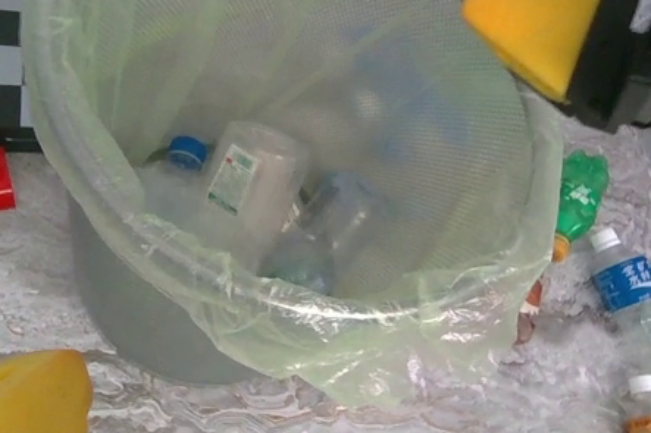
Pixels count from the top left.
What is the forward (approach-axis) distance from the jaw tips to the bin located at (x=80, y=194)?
4.6 inches along the approach axis.

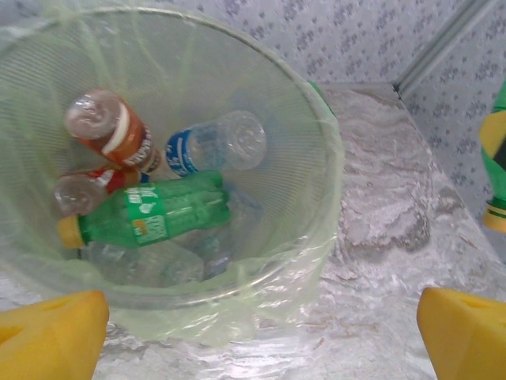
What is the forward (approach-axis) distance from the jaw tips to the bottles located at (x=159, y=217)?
7.2 inches along the approach axis.

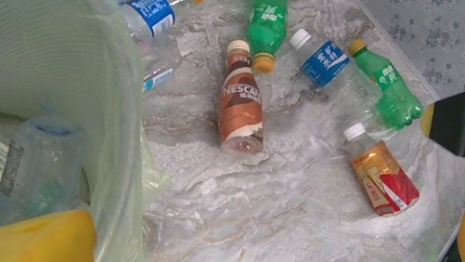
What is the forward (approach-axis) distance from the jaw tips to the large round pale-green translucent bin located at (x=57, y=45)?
5.9 inches along the approach axis.

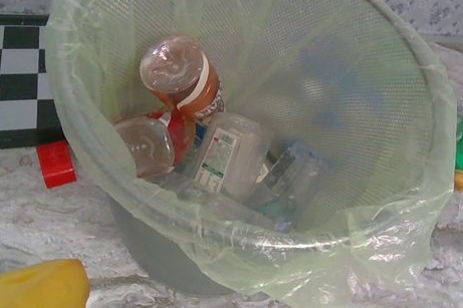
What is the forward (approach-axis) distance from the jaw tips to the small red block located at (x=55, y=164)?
12.5 inches along the approach axis.

